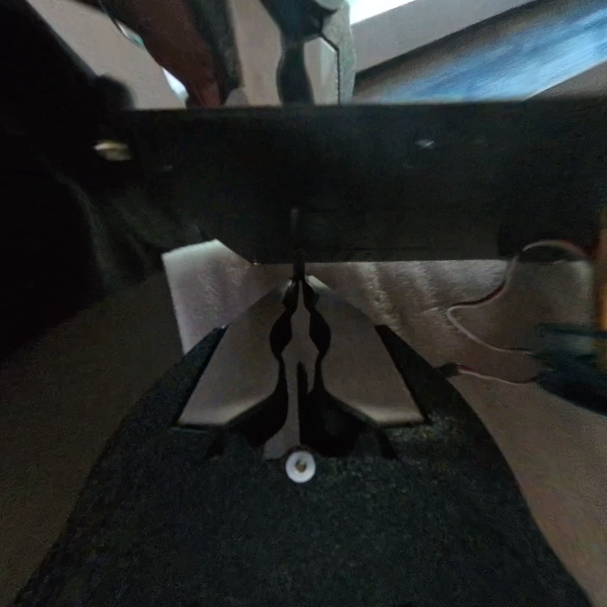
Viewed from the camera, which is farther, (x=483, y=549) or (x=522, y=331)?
(x=522, y=331)

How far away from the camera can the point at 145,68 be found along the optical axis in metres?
1.02

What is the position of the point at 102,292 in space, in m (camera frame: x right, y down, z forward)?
(-0.157, -0.008, 0.198)

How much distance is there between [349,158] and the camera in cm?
5.7

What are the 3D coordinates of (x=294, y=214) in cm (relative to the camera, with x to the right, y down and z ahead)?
(-0.3, -3.0, 8.6)

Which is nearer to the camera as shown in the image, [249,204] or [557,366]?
[249,204]

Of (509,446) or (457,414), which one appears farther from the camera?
(509,446)

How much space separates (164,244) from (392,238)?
227 millimetres

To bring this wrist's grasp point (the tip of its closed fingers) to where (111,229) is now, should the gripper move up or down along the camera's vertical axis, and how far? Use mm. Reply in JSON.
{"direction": "up", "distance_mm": 45}

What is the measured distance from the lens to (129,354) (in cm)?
16.2

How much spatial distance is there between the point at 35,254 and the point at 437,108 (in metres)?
0.23

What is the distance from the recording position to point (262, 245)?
12.2cm

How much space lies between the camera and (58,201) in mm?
170

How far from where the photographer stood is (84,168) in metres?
0.18

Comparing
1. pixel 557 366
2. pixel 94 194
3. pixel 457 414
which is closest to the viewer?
pixel 457 414

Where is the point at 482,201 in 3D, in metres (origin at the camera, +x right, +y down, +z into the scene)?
(0.054, -0.031, 0.076)

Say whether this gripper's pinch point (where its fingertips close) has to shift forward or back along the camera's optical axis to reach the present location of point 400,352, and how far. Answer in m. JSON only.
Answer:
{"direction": "back", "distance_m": 0.068}

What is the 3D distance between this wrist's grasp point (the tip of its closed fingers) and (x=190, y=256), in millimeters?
82

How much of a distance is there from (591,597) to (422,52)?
8.232ft

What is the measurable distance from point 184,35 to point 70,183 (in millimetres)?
124

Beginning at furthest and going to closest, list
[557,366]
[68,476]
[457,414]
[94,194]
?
[94,194], [68,476], [557,366], [457,414]

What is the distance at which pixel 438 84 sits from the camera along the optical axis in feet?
5.45

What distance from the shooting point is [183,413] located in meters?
0.07

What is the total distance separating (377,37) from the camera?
1463 millimetres

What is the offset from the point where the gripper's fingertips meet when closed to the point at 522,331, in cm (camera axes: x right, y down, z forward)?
(14.5, 3.4, 1.5)

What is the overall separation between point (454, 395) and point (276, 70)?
0.15 meters

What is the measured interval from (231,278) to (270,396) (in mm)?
118
